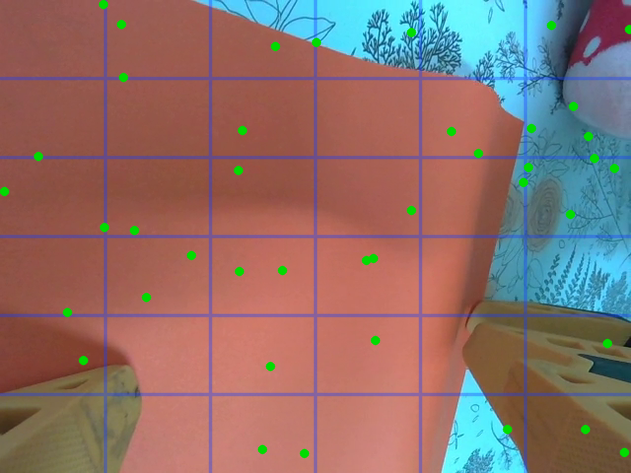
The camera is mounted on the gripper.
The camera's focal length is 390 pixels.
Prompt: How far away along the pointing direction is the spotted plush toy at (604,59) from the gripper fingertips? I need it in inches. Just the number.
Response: 3.7

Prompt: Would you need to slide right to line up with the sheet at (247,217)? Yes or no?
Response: No

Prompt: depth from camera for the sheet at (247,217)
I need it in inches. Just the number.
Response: 4.0

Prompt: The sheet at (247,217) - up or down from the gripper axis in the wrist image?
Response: up

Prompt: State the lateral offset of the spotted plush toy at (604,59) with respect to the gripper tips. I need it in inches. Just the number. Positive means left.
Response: -4.3

